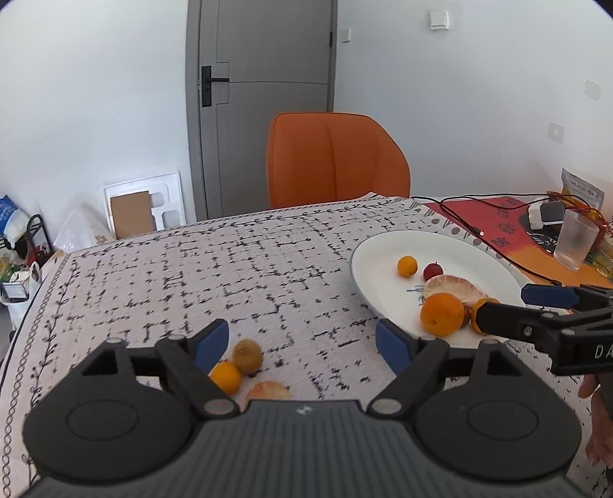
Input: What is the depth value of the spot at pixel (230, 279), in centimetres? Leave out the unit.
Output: 31.5
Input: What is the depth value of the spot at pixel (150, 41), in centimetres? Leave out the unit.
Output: 101.4
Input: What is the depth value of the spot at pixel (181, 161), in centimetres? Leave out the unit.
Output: 143.5
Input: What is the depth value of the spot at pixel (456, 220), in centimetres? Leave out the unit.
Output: 50.5
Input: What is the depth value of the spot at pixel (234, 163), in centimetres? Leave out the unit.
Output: 156.5
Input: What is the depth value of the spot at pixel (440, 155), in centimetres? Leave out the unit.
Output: 100.2
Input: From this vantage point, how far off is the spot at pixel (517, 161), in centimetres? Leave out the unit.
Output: 69.6
